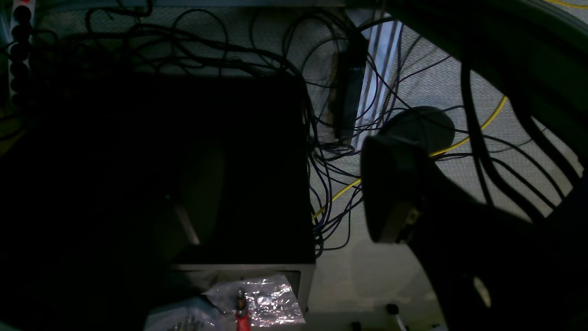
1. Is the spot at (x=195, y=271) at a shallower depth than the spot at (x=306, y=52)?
Yep.
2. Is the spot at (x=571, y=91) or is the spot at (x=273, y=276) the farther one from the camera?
The spot at (x=273, y=276).
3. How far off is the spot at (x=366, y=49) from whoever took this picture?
575 millimetres.
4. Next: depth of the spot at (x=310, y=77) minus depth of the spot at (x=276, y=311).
299 millimetres.
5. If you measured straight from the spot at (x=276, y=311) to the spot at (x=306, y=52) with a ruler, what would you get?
542 millimetres.
